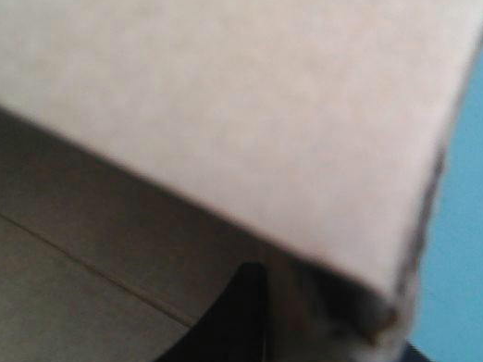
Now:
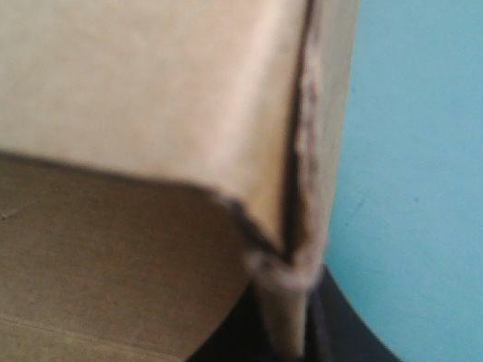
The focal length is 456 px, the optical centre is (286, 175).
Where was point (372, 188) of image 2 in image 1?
[447, 343]
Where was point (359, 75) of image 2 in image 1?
[458, 182]
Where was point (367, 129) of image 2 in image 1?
[456, 255]
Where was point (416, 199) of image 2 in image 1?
out of view
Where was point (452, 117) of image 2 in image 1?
out of view
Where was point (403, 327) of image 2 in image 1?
out of view
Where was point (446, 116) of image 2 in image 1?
out of view
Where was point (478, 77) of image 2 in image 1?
out of view
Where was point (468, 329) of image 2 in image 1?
out of view
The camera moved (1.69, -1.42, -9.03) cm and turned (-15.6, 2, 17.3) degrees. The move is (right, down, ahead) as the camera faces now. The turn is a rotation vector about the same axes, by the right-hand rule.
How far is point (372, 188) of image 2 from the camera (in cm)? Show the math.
Match in image 1: (447, 343)
Lens distortion: small
Without the rotation = (447, 343) rotated by (15.6, -2, -17.3) degrees = (445, 164)
Shift in x = 445 - 372 = 73 px
Pixels from centre = 445 - 286 = 159 px
Depth = (focal length * move right - pixels from centre * move ahead) / shift = (456 * 1.69 - 159 * (-9.03)) / 73 = (770.64 - (-1435.77)) / 73 = 2206.41 / 73 = 30.2 cm
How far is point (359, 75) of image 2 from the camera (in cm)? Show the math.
Match in image 1: (458, 182)
Lens distortion: small
Without the rotation = (458, 182) rotated by (15.6, -2, -17.3) degrees = (423, 6)
Shift in y = 6 - 75 = -69 px
Pixels from centre = 6 - 175 = -169 px
Depth = (focal length * move down - pixels from centre * move ahead) / shift = (456 * (-1.42) - (-169) * (-9.03)) / (-69) = (-647.52 - 1526.07) / (-69) = -2173.59 / (-69) = 31.5 cm
